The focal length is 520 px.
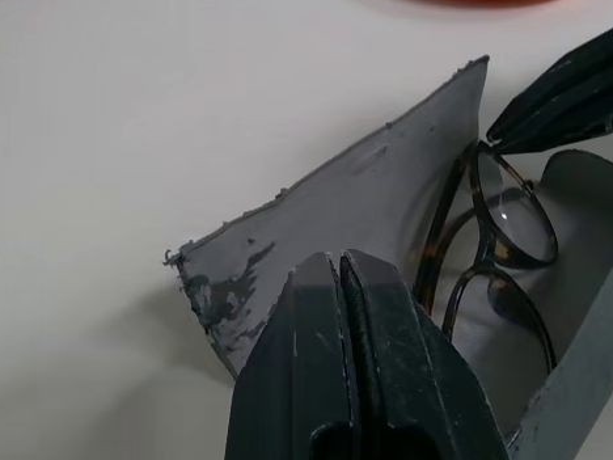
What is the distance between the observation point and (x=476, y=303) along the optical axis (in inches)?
7.16

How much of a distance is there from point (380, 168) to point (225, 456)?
0.449ft

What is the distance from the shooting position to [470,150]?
215mm

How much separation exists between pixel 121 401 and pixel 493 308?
4.93 inches

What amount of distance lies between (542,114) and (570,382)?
11.0 cm

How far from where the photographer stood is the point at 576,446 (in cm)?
13.4

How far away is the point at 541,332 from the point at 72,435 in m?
0.15

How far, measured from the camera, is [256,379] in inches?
2.61

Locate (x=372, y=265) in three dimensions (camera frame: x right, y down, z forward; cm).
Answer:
(1.1, 0.6, 8.6)

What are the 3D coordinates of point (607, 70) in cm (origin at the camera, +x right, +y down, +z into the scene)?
(10.7, -5.7, 18.6)

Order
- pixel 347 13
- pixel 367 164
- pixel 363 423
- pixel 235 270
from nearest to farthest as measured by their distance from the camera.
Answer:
pixel 363 423 → pixel 235 270 → pixel 367 164 → pixel 347 13

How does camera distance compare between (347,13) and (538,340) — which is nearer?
(538,340)

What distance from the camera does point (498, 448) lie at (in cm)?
5.9

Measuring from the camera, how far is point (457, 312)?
0.589ft

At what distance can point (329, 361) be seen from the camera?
0.215 feet

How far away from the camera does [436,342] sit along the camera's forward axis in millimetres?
71

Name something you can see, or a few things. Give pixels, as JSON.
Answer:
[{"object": "glasses", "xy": [497, 249]}]

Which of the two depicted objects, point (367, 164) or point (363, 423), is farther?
point (367, 164)
